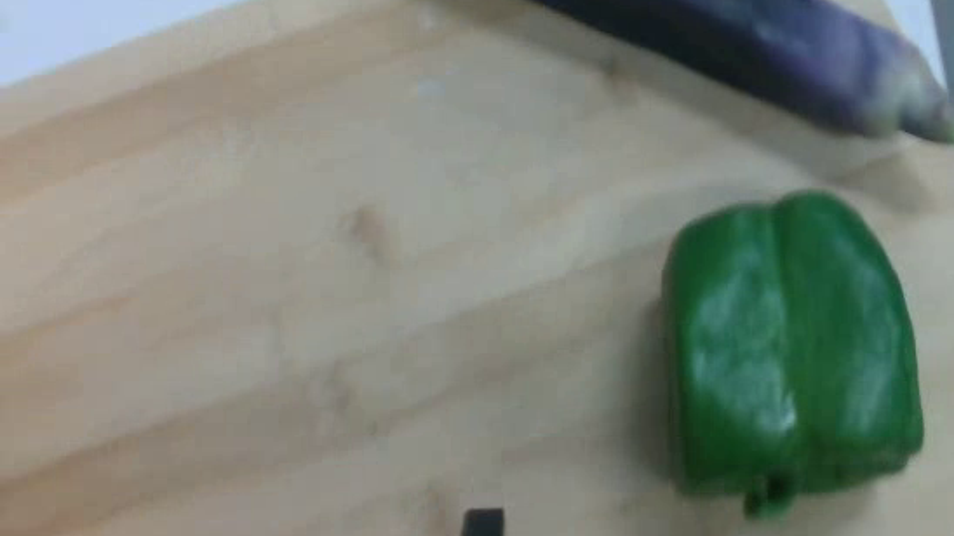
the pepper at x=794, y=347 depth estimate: 26cm
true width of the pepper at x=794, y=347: 6cm
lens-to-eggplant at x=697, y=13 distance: 33cm
